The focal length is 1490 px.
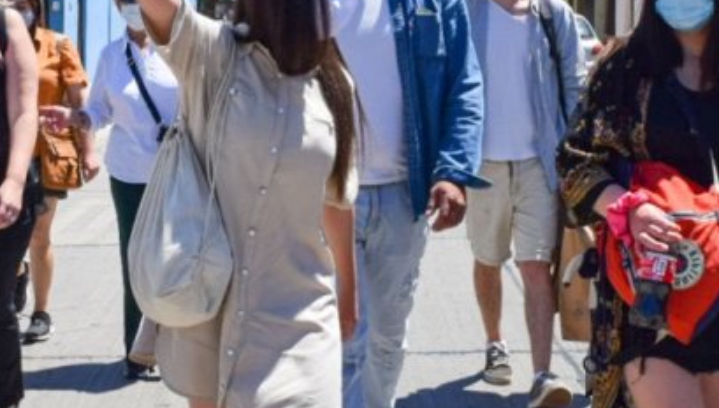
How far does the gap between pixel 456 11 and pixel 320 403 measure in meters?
1.91

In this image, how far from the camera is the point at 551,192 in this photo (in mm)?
6377

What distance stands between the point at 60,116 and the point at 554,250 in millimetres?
2145

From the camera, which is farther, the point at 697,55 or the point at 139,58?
the point at 139,58

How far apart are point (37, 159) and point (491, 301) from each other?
7.18ft

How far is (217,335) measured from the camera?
353 cm

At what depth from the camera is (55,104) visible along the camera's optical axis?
21.9ft

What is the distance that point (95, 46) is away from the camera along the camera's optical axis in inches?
1288

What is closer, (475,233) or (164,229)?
(164,229)

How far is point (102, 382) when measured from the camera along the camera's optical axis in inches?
278

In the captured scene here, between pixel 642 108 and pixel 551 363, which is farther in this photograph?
pixel 551 363

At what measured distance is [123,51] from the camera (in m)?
7.19

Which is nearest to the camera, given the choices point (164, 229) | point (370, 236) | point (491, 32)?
point (164, 229)

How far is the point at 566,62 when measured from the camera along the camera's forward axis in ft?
21.1

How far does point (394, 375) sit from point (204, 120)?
6.17 ft

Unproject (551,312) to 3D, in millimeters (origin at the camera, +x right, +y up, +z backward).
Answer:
(826, -466, -6395)

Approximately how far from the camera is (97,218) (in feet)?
42.9

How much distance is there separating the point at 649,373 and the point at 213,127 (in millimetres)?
1267

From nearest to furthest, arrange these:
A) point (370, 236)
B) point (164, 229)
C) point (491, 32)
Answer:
point (164, 229), point (370, 236), point (491, 32)

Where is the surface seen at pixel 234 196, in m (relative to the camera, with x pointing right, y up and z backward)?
(-0.29, 0.02, -3.49)

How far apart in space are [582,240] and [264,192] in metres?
1.73

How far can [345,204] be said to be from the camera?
3.72 metres

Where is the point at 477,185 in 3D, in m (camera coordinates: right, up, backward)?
(0.39, 0.06, -4.86)
